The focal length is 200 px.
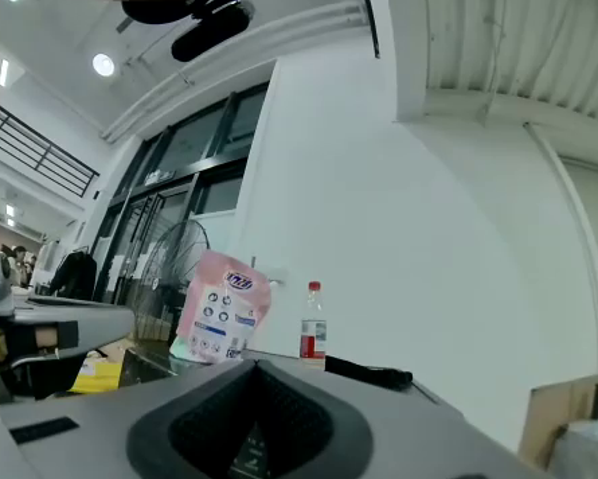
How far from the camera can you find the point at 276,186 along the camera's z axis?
139.9 cm

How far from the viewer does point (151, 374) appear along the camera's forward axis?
0.763 feet

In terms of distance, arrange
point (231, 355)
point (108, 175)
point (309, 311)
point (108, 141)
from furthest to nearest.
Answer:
point (108, 141), point (108, 175), point (309, 311), point (231, 355)

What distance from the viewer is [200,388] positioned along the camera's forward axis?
0.060 metres

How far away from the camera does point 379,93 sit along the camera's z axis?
158.2cm

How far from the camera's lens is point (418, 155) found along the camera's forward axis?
122.4 cm

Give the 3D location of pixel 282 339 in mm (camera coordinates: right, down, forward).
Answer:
(-70, 504, 944)

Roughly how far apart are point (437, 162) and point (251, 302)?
4.524 ft

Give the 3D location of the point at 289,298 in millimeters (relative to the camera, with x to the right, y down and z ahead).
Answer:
(-45, 307, 1036)

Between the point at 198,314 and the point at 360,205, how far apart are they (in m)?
1.039

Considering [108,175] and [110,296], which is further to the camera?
[108,175]

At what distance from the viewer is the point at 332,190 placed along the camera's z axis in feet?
4.141

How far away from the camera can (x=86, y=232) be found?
247.6cm

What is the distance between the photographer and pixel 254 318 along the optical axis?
0.472 m

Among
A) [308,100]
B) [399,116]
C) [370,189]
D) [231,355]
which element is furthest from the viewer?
[308,100]

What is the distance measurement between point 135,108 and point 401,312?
543.7cm

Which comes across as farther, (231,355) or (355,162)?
(355,162)

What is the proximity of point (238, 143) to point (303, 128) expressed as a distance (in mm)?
1234

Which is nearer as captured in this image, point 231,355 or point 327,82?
point 231,355

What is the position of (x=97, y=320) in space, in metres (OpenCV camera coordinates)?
(-0.136, 0.053, 0.090)

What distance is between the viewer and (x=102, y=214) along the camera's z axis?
2.798 metres

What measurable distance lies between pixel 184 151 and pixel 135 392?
3.606m

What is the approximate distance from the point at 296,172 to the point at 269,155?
0.339 meters
